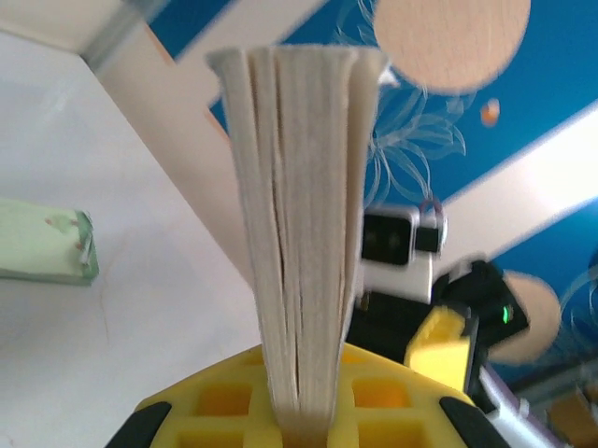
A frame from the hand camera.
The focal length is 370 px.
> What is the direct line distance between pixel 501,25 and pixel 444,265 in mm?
About 411 mm, straight-line.
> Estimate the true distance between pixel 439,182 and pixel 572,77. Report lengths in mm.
Approximately 252 mm.
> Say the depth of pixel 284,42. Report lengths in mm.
Close to 672 mm.
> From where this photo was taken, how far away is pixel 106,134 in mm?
About 624 mm from the camera.
